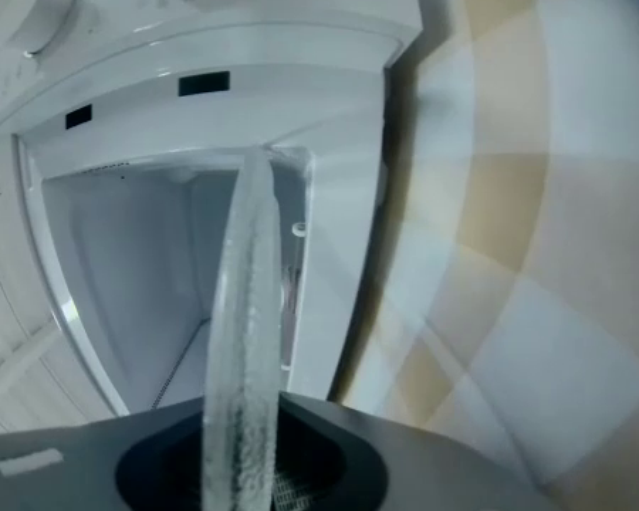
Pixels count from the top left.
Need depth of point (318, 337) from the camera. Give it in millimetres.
134 mm
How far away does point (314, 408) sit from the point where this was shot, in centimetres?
7.5 cm
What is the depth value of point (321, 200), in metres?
0.110 m
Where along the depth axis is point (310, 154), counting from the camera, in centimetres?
10.1 cm
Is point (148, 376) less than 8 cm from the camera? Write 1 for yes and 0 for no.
0
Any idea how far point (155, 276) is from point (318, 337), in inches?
9.8 in
